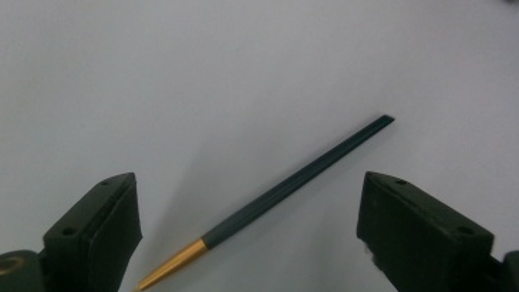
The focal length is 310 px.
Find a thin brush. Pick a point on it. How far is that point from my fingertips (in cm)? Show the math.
Where the fingertips would meet: at (244, 191), depth ≈ 11.4 cm
Thin brush: at (272, 198), depth ≈ 14.7 cm
Forward = object depth − fingertip depth = 14.7 − 11.4 = 3.3 cm
Right of the fingertips ≈ 1.6 cm
Down from the fingertips ≈ 0.6 cm
Total distance = √(forward² + right² + down²) = √(3.3² + 1.6² + 0.6²) = 3.7 cm
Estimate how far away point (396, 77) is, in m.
0.15
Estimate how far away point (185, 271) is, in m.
0.15
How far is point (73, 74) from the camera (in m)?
0.15
